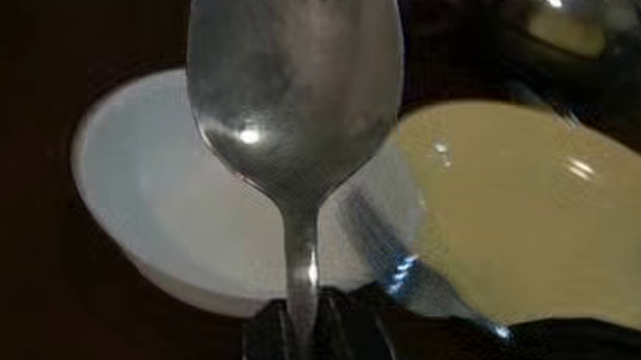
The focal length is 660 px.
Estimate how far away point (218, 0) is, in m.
0.123
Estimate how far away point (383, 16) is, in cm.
12.1
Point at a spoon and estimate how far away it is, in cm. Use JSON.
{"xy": [294, 42], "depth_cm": 11.5}
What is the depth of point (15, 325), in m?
0.271
